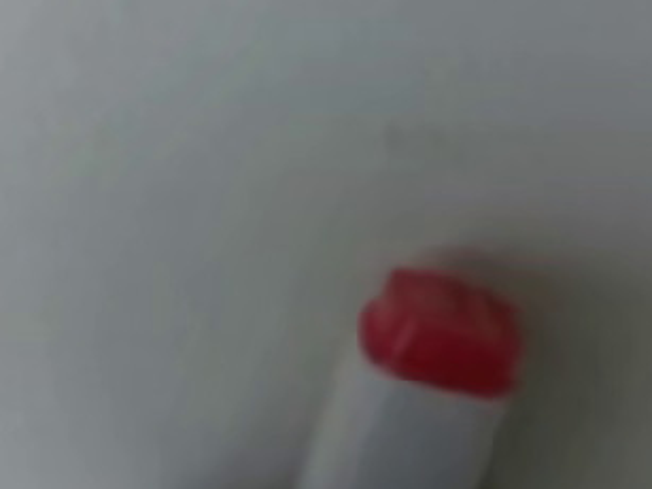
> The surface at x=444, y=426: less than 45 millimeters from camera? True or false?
False
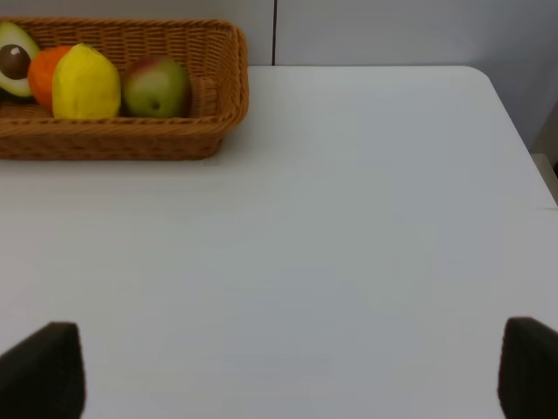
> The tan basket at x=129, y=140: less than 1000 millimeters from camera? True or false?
True
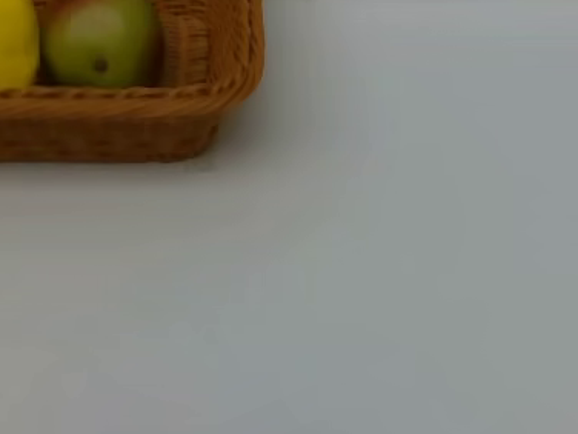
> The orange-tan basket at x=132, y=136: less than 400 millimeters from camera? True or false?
False
